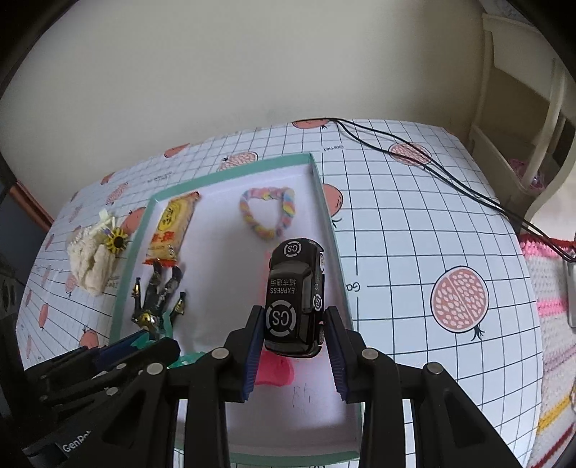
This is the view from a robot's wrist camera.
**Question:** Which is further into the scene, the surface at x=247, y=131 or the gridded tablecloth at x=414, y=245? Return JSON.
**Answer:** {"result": "surface at x=247, y=131"}

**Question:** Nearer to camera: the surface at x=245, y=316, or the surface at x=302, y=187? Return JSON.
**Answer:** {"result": "surface at x=245, y=316"}

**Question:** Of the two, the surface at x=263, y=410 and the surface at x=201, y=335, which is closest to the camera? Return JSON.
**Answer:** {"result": "surface at x=263, y=410"}

